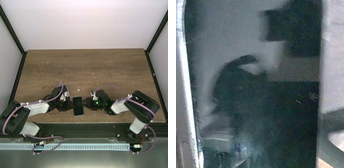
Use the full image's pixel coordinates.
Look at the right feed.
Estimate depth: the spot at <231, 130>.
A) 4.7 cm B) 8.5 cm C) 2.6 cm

B)

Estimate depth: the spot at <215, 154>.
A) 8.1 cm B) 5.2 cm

A)

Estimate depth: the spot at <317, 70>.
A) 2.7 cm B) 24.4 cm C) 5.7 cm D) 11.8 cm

D)

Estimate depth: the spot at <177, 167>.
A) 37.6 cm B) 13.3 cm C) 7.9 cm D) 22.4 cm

C)

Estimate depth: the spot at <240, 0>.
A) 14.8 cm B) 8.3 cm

B)

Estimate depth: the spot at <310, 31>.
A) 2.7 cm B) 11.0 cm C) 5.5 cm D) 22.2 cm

B)

